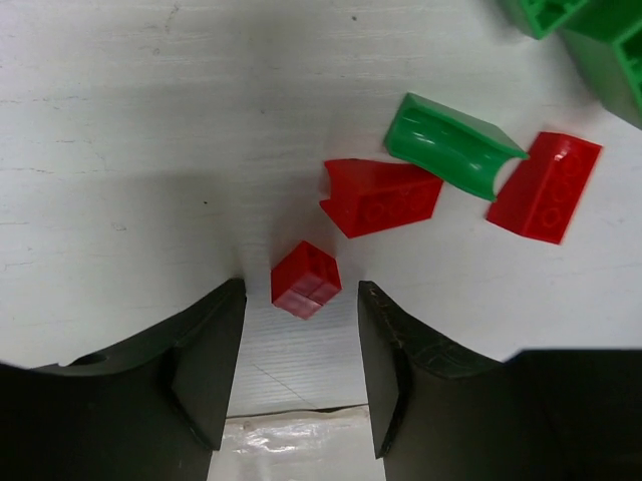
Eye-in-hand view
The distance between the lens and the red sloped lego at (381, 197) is 0.11 meters.
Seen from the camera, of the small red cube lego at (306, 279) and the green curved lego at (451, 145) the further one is the small red cube lego.
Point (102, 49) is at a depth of 0.09 meters.
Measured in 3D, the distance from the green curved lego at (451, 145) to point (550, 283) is 0.10 meters.
